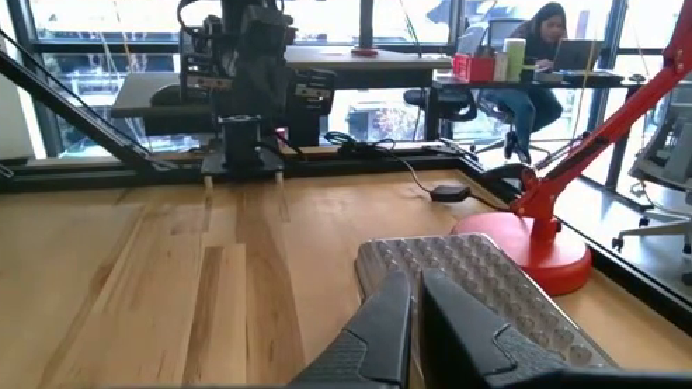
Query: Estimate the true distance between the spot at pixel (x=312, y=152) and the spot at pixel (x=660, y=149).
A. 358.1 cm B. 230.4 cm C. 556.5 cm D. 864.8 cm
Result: B
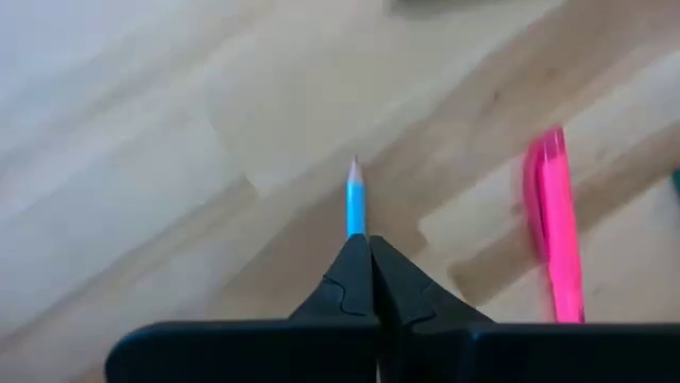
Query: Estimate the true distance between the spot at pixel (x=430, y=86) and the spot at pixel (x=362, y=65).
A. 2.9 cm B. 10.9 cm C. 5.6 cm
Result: A
